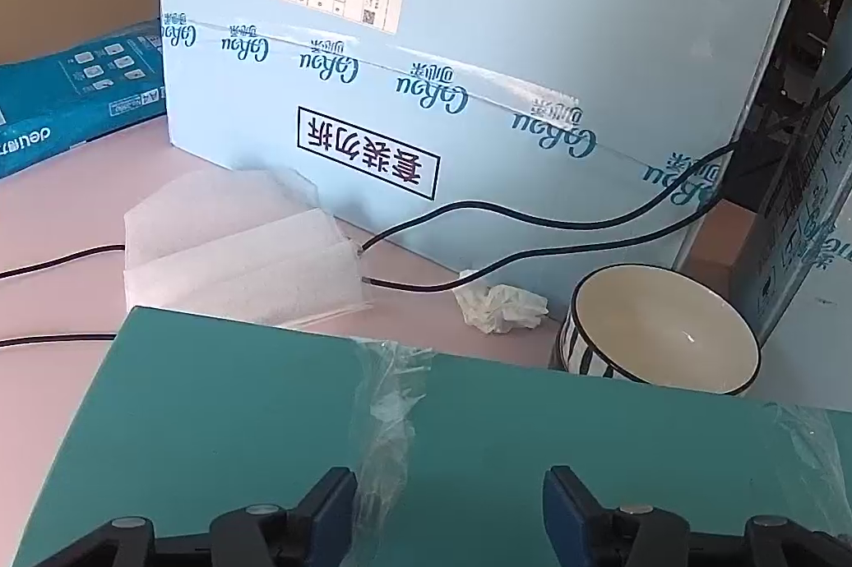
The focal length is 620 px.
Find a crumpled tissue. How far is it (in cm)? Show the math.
Location: (502, 306)
Edge pixels: (460, 308), (548, 308)
Apparent size = 548 - 460 = 88 px
True size: about 5.7 cm
Depth = focal length * true size / apparent size = 620 * 5.7 / 88 = 40.2 cm
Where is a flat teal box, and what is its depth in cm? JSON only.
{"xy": [255, 421], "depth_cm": 17.0}
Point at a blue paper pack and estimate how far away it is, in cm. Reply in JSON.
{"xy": [41, 109], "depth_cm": 47.9}
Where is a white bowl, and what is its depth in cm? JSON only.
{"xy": [666, 331], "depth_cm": 35.0}
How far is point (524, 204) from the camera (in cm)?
38.1
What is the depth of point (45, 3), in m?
1.330
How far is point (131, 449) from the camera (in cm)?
15.5
